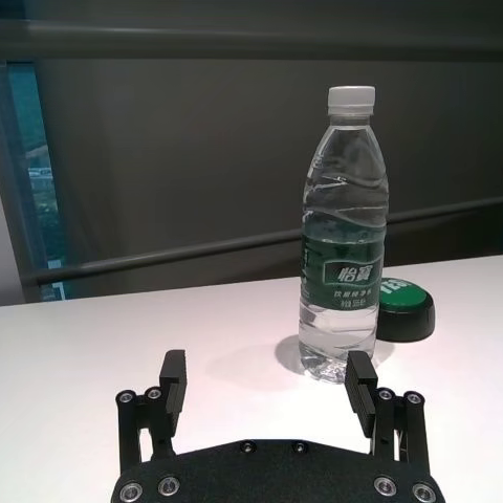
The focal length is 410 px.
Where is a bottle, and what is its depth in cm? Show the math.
Position in the image: (345, 210)
Opposite edges: (333, 382), (353, 86)
Span in the image = sqrt((353 - 333)^2 + (382 - 86)^2) = 297 px
Real span: about 22.6 cm
Depth = focal length * real span / span in the image = 410 * 22.6 / 297 = 31.2 cm
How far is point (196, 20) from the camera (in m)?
0.79
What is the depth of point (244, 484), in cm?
9.6
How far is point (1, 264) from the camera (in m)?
0.49
